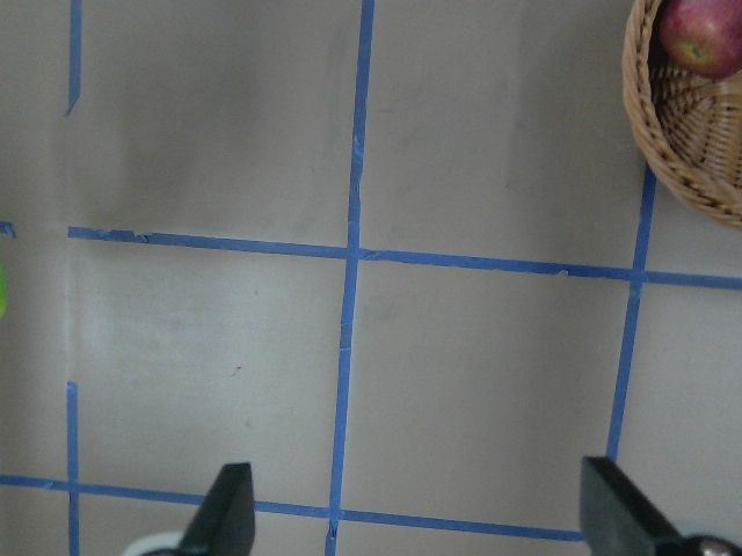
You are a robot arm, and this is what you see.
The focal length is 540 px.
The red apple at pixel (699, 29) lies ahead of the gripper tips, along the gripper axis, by 0.207 m.
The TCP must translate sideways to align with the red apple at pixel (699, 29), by 0.197 m right.
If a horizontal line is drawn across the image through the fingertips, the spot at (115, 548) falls below it.
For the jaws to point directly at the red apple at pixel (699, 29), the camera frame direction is up.
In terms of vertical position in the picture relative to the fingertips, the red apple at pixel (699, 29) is further up.
